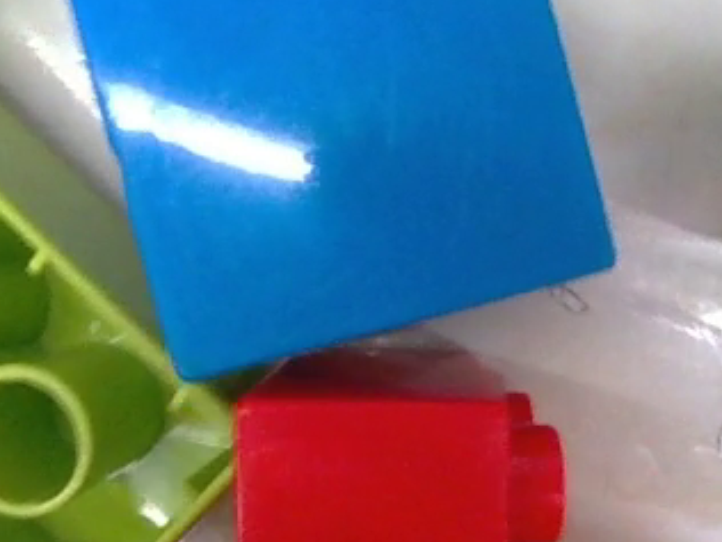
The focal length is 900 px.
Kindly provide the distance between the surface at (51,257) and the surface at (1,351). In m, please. Around 0.016 m.
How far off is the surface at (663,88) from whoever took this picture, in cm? Somewhere near 8.8 cm.
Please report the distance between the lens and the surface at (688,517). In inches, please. About 3.5 in from the camera.
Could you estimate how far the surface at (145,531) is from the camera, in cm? I'd estimate 9.4 cm.
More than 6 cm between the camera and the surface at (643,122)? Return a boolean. true
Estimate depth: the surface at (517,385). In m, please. The depth is 0.091 m.
